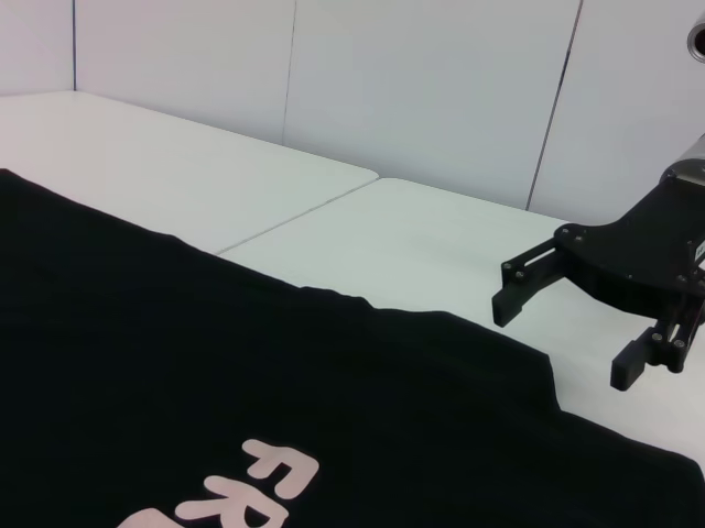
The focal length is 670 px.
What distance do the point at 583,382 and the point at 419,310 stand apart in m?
0.135

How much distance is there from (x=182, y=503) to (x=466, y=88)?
651 millimetres

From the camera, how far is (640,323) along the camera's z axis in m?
0.579

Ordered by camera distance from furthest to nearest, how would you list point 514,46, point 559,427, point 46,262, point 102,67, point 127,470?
point 102,67, point 514,46, point 46,262, point 559,427, point 127,470

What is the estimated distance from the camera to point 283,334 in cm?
47.3

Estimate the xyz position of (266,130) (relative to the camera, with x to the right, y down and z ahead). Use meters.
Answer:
(-0.112, -0.196, 0.959)

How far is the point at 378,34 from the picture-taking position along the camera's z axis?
0.851 meters

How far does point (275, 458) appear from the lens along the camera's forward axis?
356 millimetres

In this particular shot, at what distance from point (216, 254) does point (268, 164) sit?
298 mm

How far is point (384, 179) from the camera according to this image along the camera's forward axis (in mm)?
884

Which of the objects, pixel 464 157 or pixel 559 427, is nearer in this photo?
pixel 559 427

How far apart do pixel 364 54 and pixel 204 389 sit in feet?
1.933

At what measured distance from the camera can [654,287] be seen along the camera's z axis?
366 mm

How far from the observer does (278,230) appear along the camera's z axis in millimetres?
666

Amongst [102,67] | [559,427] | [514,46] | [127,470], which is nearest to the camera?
[127,470]

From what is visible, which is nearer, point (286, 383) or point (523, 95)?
point (286, 383)

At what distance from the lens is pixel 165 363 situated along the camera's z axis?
0.426 metres

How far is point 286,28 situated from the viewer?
89.2cm

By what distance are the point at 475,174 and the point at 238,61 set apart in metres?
0.364

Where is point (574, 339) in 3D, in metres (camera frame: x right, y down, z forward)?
(0.183, 0.057, 0.538)

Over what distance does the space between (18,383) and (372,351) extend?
0.220 meters

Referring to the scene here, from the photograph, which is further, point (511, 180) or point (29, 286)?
point (511, 180)

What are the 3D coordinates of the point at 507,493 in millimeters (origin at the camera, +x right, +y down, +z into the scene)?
(85, 119, 354)
